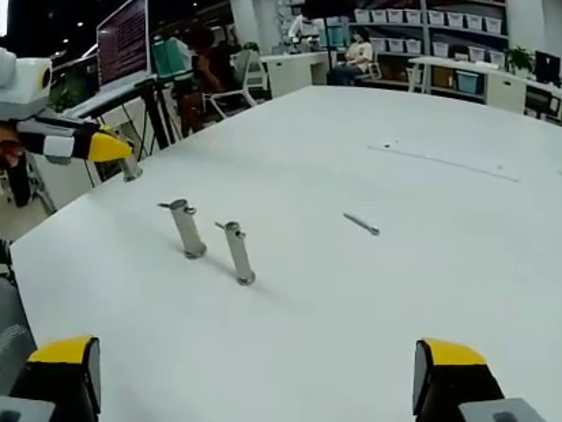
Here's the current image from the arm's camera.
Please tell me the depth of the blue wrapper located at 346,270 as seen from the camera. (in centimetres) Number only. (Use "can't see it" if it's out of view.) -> can't see it
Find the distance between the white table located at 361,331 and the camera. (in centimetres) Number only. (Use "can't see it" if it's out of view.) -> 20.8
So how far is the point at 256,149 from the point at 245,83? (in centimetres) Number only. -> 198.3
